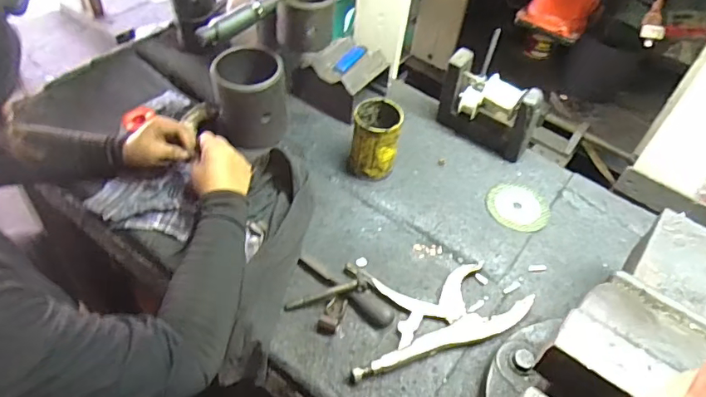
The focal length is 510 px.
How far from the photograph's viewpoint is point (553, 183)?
2.827 ft

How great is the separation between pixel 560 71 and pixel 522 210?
75.58 inches

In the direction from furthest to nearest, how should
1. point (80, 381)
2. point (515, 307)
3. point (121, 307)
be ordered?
point (121, 307) > point (515, 307) > point (80, 381)

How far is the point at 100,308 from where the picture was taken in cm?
120.9

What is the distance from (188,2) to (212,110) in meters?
0.207

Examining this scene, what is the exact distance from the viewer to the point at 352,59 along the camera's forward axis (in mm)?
913

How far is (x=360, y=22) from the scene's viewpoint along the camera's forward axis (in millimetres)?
1105

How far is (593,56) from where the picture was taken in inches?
94.00

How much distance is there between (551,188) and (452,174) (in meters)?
0.168

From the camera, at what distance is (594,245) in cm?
79.6

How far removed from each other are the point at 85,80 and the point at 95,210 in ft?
1.017

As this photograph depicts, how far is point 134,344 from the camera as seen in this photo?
1.768 feet

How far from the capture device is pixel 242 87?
0.762 m

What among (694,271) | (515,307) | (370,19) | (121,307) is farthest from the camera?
(121,307)

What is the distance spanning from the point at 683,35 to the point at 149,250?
2.645 meters

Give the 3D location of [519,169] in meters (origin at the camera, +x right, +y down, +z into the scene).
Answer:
(0.287, -0.051, 0.878)

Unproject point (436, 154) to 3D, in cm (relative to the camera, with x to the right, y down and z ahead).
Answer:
(14.6, -7.6, 89.1)

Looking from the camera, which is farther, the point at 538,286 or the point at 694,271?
the point at 538,286

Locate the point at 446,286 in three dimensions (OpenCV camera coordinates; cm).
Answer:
(13.0, 12.3, 70.7)

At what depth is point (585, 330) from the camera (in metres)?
0.390

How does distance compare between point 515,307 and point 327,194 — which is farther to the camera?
point 327,194

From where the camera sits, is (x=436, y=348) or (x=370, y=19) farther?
(x=370, y=19)

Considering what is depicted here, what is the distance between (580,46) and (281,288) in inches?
87.25
